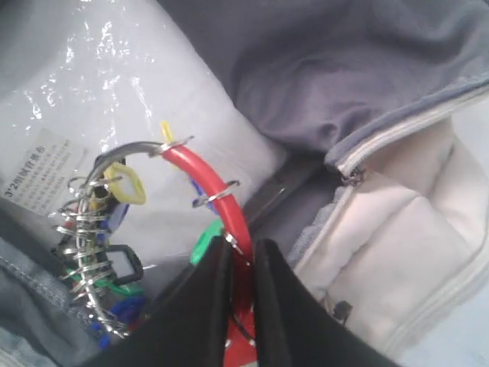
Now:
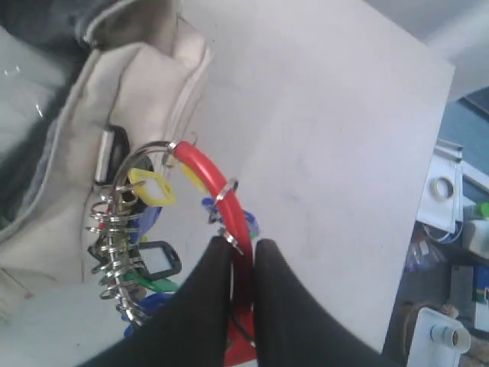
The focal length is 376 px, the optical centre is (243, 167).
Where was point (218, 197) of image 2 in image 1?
moved
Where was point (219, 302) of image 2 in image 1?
on the gripper
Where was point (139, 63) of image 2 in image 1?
[404, 219]
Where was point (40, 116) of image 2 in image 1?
hidden
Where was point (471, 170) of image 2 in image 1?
out of view
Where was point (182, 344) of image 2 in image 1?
on the gripper
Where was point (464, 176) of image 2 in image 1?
out of view
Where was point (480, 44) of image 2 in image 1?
out of view
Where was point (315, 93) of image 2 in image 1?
out of view
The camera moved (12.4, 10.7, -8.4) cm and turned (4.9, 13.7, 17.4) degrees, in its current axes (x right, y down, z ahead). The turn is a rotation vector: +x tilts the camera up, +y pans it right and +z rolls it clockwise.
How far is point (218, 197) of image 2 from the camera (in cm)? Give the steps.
Same point in image 1: it moved, so can't triangulate
Estimated depth ≈ 10.8 cm
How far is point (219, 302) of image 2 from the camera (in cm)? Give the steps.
Same point in image 1: it moves with the camera, so can't triangulate
Estimated depth ≈ 8.3 cm
